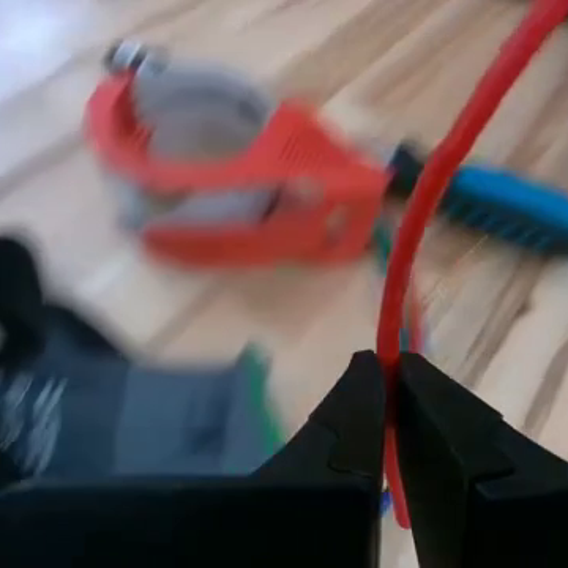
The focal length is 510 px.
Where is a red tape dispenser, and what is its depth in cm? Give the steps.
Position in the image: (248, 191)
Edges: (88, 133), (377, 215)
Apparent size = sqrt((377 - 88)^2 + (215 - 133)^2) = 300 px
Physical size: about 12.8 cm
Distance from the camera = focal length * physical size / apparent size = 510 * 12.8 / 300 = 21.8 cm
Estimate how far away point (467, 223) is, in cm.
28.2
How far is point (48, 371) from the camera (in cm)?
19.8
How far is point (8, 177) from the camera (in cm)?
25.9
